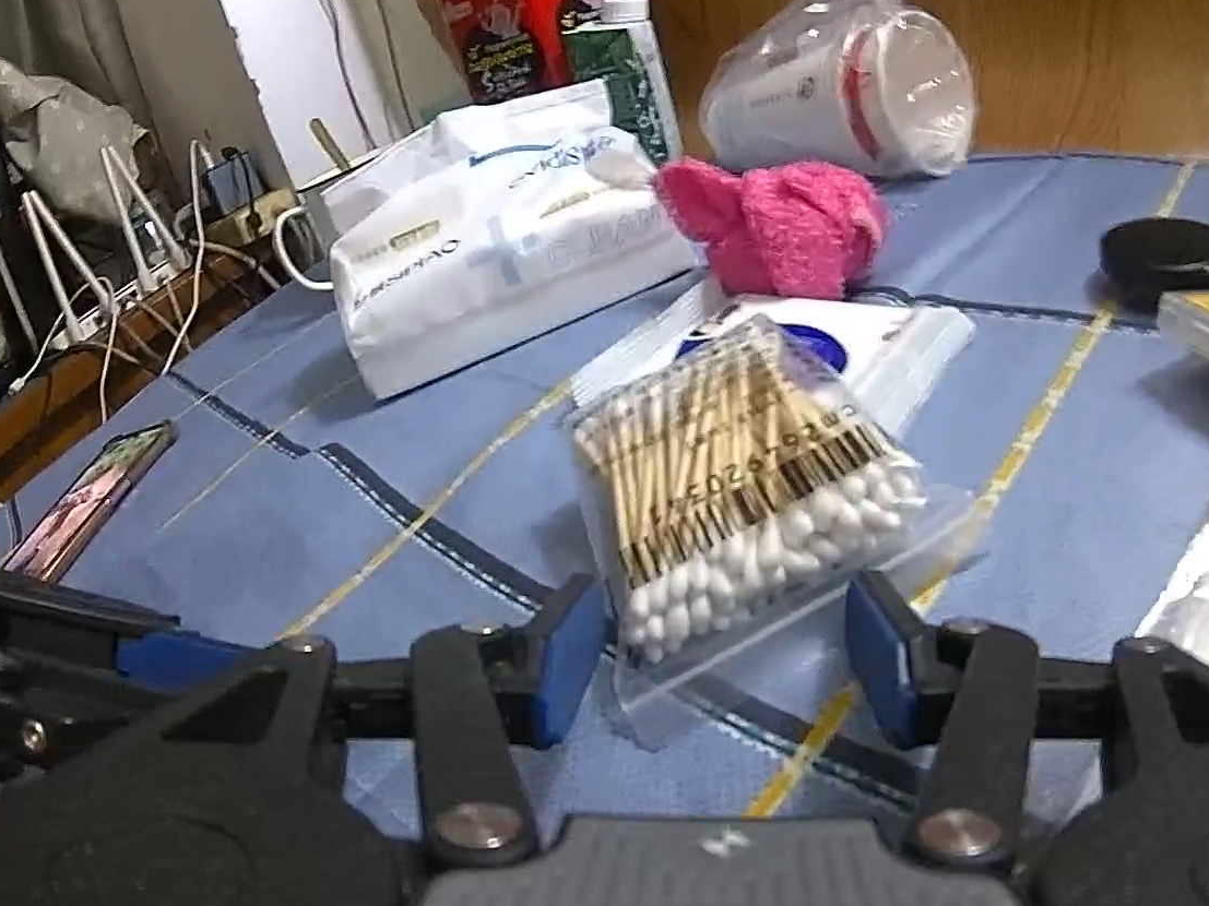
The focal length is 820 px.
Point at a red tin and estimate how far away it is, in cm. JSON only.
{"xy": [518, 10], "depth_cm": 46.3}
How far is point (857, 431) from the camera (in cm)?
17.4
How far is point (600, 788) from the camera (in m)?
0.15
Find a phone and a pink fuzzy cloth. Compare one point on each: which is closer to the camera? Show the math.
Phone: pixel (92, 501), depth ≈ 34.9 cm
Pink fuzzy cloth: pixel (780, 228), depth ≈ 27.1 cm
Comparison: 27.1 < 34.9
Answer: pink fuzzy cloth
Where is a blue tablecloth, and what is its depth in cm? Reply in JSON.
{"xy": [414, 507], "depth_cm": 25.4}
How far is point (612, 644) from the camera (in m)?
0.18
